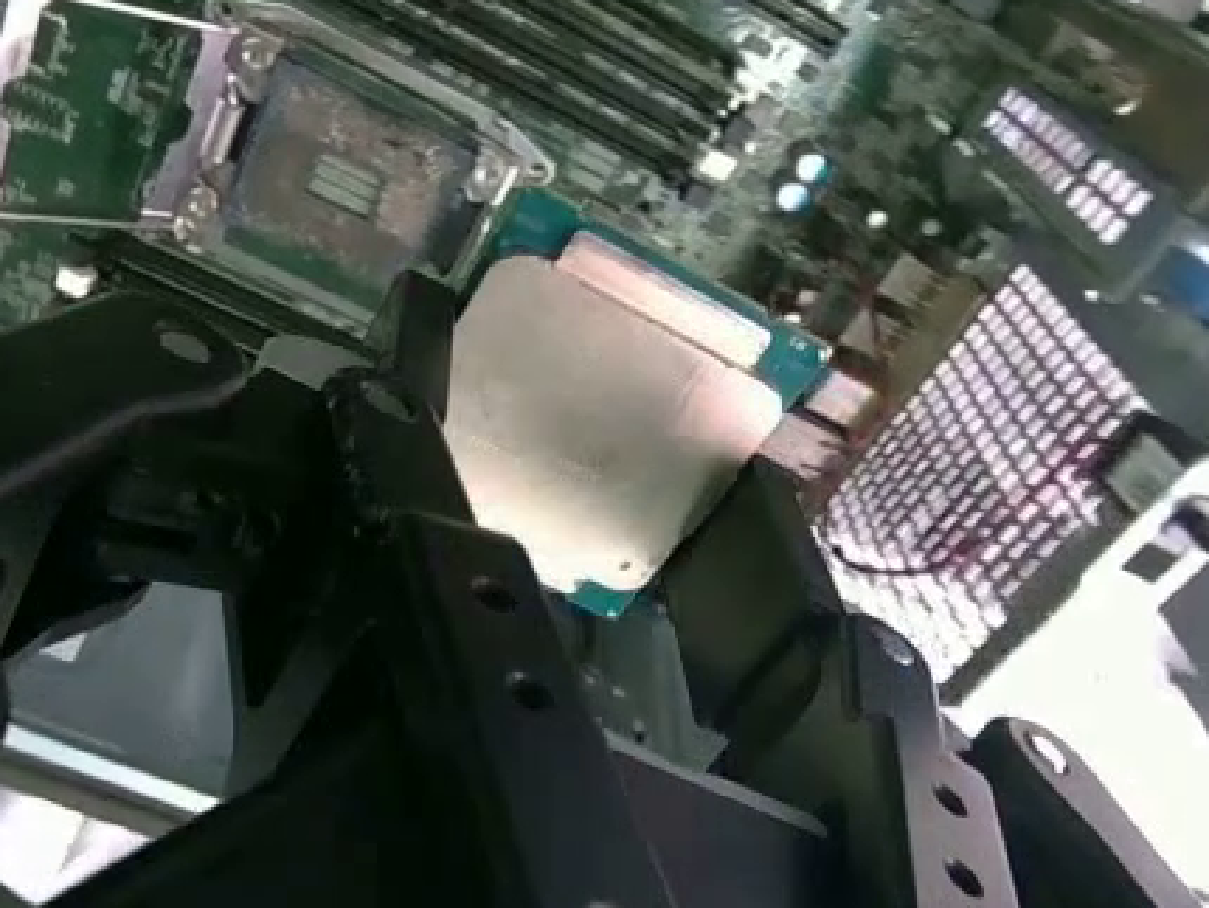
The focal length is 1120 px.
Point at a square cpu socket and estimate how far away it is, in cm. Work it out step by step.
Position in the image: (347, 184)
Endpoints: (243, 142), (467, 231)
Size in pixels = √((467 − 243)² + (231 − 142)²) = 241 px
Real size ≈ 6.7 cm
Depth = focal length × real size ÷ size in pixels = 1120 × 6.7 ÷ 241 = 31.1 cm
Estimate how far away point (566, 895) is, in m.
0.065
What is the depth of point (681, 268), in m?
0.143
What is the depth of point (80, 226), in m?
0.330
